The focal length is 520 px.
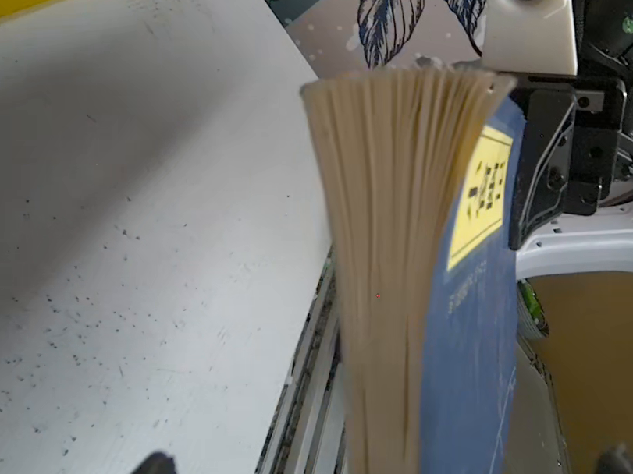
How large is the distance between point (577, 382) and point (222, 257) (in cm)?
92.0

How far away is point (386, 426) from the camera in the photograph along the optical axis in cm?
10.1

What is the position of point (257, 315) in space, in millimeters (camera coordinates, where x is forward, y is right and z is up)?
(439, -43, -55)

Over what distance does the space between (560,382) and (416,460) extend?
43.94 inches

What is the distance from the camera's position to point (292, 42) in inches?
27.45

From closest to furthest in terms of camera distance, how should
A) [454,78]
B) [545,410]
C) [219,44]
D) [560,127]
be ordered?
[454,78] < [560,127] < [219,44] < [545,410]

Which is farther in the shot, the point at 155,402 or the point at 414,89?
the point at 155,402

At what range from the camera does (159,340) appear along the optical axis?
0.357 m

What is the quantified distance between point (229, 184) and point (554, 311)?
0.764m

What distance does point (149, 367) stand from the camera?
344mm

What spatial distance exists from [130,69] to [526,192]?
13.12 inches

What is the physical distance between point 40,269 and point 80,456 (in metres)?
0.094

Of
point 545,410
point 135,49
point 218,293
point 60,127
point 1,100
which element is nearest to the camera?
point 1,100

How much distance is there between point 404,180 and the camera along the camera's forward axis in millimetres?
97

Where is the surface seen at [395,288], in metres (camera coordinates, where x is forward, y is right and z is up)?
(0.098, 0.015, -0.008)

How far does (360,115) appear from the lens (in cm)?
9.9

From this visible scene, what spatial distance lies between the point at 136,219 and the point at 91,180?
0.037 meters

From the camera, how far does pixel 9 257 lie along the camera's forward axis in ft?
0.993

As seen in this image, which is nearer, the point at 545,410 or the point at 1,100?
the point at 1,100

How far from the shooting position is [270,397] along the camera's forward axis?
0.414 m

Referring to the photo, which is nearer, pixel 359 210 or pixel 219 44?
pixel 359 210

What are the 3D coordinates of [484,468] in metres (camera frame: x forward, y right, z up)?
(0.156, 0.050, -0.062)

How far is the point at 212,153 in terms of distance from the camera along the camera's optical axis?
470 mm
